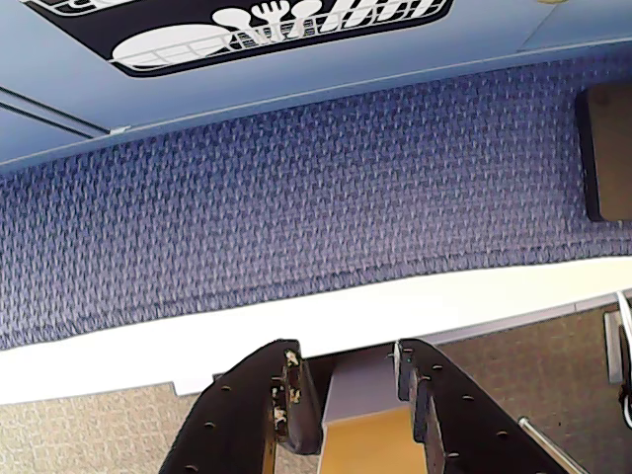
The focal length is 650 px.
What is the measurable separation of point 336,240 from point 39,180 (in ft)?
0.566

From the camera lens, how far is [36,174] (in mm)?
359

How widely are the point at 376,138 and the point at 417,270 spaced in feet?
0.247

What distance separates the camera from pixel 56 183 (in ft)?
1.177

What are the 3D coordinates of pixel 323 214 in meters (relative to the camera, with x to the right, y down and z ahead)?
(-0.009, -0.011, 0.355)

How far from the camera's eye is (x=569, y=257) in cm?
35.8

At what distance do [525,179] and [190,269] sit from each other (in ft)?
0.630

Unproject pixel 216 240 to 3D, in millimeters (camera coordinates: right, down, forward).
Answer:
(-67, 3, 357)

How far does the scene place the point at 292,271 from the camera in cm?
35.8

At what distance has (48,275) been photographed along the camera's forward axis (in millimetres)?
363

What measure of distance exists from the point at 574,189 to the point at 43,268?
303 millimetres

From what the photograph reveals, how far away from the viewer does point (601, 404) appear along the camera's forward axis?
755 mm

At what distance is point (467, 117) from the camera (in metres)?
0.351

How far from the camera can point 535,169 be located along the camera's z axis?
1.154 feet

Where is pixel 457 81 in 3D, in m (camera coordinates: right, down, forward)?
(0.065, -0.084, 0.351)

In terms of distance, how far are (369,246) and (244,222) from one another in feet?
0.230

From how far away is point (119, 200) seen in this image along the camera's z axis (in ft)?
1.173

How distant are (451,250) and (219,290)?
13.0cm
